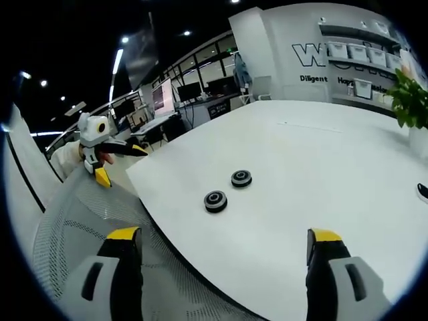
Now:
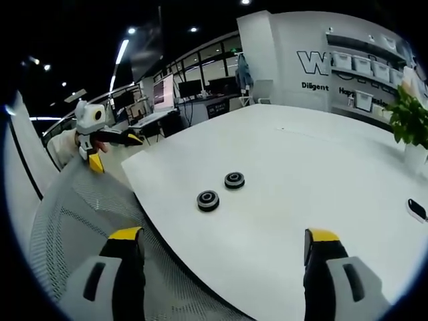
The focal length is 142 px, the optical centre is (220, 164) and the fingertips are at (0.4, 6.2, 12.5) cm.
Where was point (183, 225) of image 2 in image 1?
[191, 228]
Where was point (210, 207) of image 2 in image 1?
[217, 207]
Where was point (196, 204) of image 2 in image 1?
[203, 206]
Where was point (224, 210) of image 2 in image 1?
[232, 210]
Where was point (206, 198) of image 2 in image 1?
[214, 199]
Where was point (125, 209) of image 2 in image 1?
[133, 217]
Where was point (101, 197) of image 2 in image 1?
[108, 207]
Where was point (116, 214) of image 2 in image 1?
[124, 222]
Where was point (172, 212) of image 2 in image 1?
[179, 216]
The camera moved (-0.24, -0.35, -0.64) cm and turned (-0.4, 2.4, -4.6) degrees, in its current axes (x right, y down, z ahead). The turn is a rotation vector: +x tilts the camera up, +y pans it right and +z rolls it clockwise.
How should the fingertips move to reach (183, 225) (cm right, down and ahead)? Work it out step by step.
Same point in image 1: (191, 228)
Lens distortion: small
With the camera's turn undone = (191, 228) rotated by (0.4, -2.4, 4.6) degrees = (180, 225)
Disparity in x = 180 − 183 = -3 px, too small to triangulate
Estimated depth ≈ 23.6 cm
Right of the camera ≈ -6.9 cm
Down from the camera ≈ 11.3 cm
Offset = (right, down, depth) − fingertips = (-6.9, 11.3, 23.6) − (0.4, 6.2, 12.5) = (-7.3, 5.1, 11.1) cm
Between the fingers? no
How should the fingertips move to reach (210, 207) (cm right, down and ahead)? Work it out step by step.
Same point in image 1: (217, 207)
Lens distortion: small
With the camera's turn undone = (217, 207) rotated by (0.4, -2.4, 4.6) degrees = (208, 205)
Disparity in x = 208 − 210 = -2 px, too small to triangulate
Estimated depth ≈ 25.0 cm
Right of the camera ≈ -2.0 cm
Down from the camera ≈ 7.9 cm
Offset = (right, down, depth) − fingertips = (-2.0, 7.9, 25.0) − (0.4, 6.2, 12.5) = (-2.4, 1.7, 12.5) cm
Between the fingers? no
